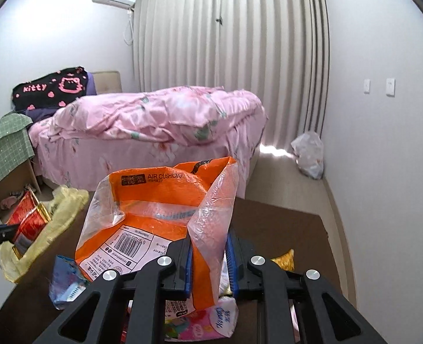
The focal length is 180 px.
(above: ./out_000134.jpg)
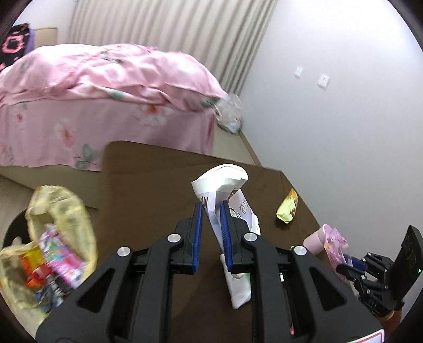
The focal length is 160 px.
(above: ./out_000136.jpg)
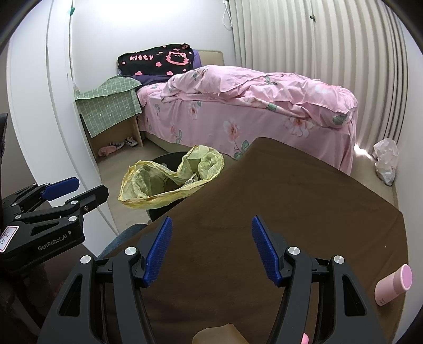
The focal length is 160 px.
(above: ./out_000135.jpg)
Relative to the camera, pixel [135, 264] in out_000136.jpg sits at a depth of 63 millimetres.
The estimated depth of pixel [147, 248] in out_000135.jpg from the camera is 79 millimetres.
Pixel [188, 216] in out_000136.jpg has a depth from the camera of 260 millimetres.
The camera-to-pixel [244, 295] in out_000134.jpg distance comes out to 61 millimetres.
